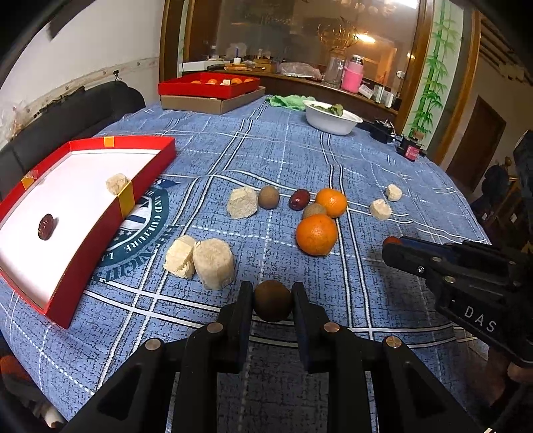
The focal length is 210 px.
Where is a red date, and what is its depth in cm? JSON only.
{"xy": [299, 199], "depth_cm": 19.7}
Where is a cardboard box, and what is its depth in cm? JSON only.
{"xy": [213, 105], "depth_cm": 39.2}
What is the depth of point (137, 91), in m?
0.878
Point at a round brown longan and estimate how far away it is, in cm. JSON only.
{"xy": [273, 300], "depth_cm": 10.6}
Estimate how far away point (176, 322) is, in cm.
11.3
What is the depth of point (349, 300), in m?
0.142
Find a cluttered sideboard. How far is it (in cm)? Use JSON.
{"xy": [333, 83], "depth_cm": 69.1}
